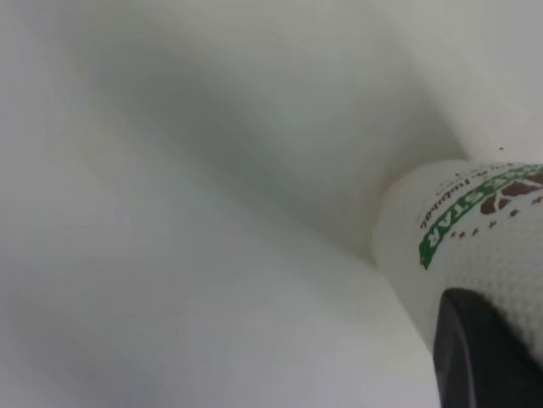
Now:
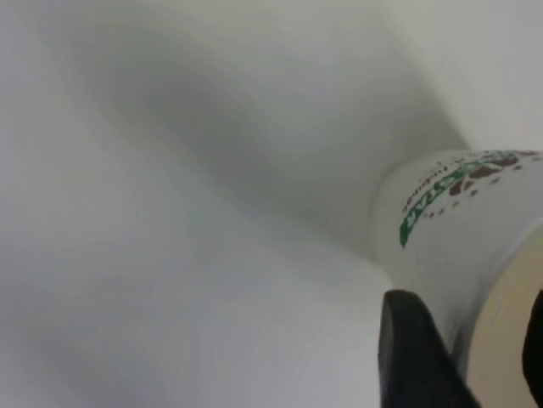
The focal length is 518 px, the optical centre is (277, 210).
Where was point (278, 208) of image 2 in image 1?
[284, 207]
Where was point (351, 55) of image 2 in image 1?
[358, 50]
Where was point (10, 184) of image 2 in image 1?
[11, 183]
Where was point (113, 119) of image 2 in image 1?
[115, 117]
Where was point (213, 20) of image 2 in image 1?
[217, 15]
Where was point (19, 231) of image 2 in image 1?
[21, 231]
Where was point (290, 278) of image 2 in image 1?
[296, 278]
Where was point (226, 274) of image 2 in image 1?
[231, 275]
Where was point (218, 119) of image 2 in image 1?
[222, 116]
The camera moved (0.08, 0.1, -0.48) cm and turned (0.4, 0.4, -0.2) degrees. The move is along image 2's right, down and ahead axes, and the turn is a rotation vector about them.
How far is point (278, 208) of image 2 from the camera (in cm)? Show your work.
Match in image 1: (284, 207)
Lens distortion: small
With the camera's turn undone = (284, 207) rotated by (-0.4, -0.4, 0.2) degrees = (280, 211)
Parallax in y = 211 − 208 = 3 px, too small to triangulate
Estimated depth ≈ 24.0 cm
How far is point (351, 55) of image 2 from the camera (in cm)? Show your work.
Match in image 1: (358, 50)
Lens distortion: small
With the camera's turn undone = (358, 50) rotated by (-0.4, -0.4, 0.2) degrees = (355, 54)
Parallax in x = 355 − 351 = 4 px, too small to triangulate
Estimated depth ≈ 22.8 cm
